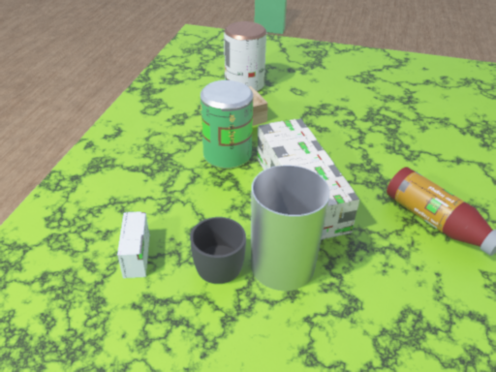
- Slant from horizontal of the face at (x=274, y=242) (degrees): 89
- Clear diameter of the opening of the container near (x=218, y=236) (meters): 0.057
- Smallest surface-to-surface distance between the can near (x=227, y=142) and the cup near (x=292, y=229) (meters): 0.151
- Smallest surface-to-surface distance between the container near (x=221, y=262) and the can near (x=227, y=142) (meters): 0.151
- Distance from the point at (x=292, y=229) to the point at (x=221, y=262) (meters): 0.092
